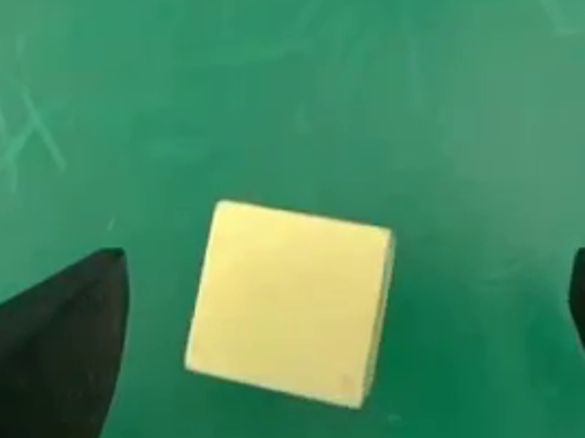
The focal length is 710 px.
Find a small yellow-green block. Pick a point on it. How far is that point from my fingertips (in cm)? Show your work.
Where the fingertips would meet: pixel (351, 276), depth ≈ 10.9 cm
Small yellow-green block: pixel (290, 301), depth ≈ 12.6 cm
Ahead = object depth - fingertip depth = 12.6 - 10.9 = 1.7 cm
Right of the fingertips ≈ -0.9 cm
Down from the fingertips ≈ 0.7 cm
Total distance = √(ahead² + right² + down²) = √(1.7² + (-0.9)² + 0.7²) = 2.0 cm
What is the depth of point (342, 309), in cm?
12.4
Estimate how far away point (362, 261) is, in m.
0.125
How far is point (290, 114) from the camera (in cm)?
14.8
